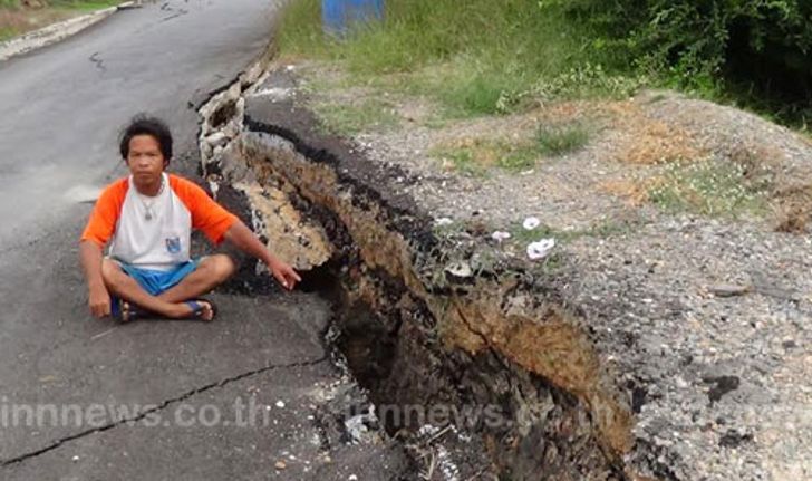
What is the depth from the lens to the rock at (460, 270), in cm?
411.7
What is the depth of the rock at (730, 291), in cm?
360.4
